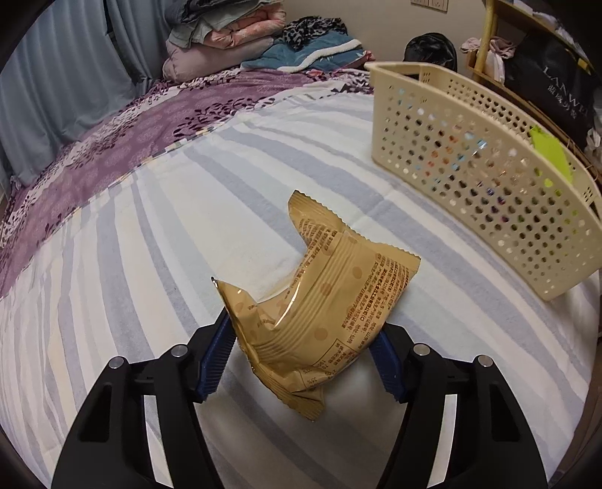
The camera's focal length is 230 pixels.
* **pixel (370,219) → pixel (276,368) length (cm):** 13.4
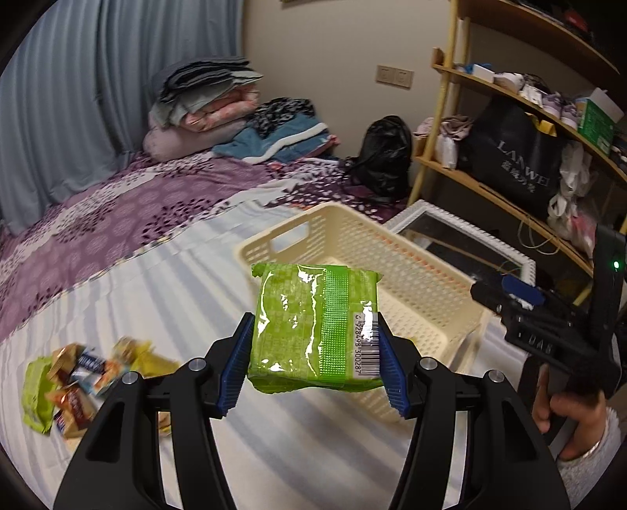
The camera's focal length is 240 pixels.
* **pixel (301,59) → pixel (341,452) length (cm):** 153.7
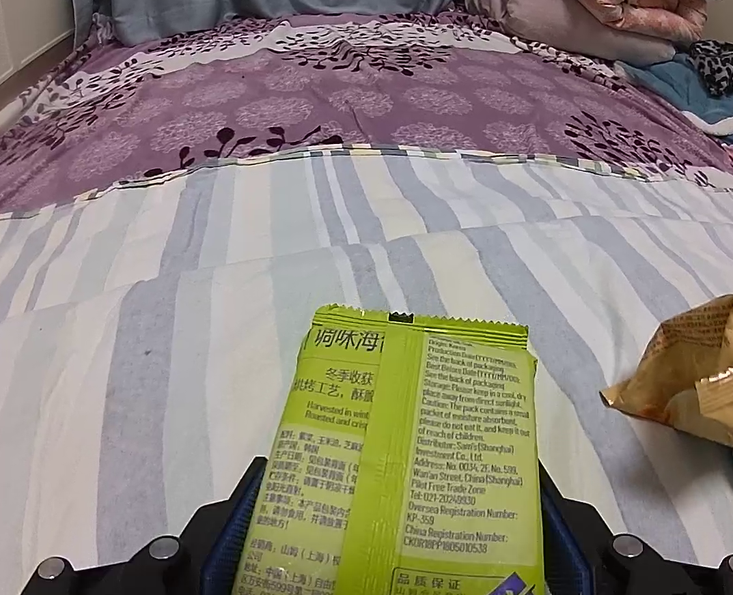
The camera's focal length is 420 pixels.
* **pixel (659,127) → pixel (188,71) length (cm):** 89.5
